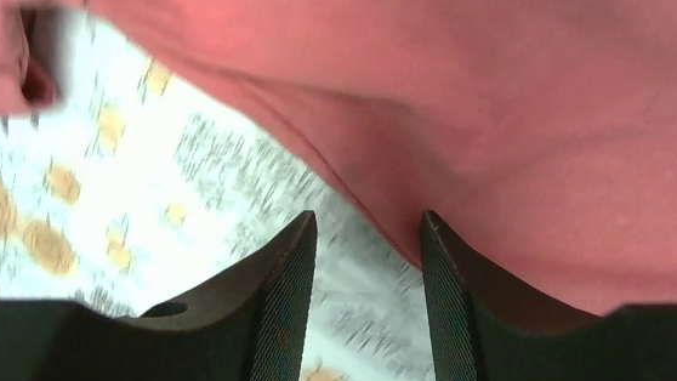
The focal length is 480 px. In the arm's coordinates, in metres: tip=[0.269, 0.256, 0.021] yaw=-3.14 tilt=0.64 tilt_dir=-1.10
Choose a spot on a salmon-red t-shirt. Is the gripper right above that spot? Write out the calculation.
Salmon-red t-shirt: pixel (510, 47)
Spot straight below the gripper: (373, 213)
Offset right in the image: about 0.038 m
Offset up in the image: about 0.053 m
Image right, in the arm's axes = (cos(yaw), sin(yaw)) = (cos(-3.14), sin(-3.14)) = (-1.000, -0.002)
Image up, in the arm's axes = (-sin(yaw), cos(yaw)) = (0.002, -1.000)
Move = offset right * image right + offset up * image up = 0.038 * (-1.000, -0.002) + 0.053 * (0.002, -1.000) = (-0.038, -0.053) m
New position = tip + move = (0.269, 0.256) + (-0.038, -0.053) = (0.231, 0.203) m
Length of the move = sqrt((-0.038)^2 + (-0.053)^2) = 0.065 m
Lined up (within 0.02 m)? 0.065 >= 0.02, so no
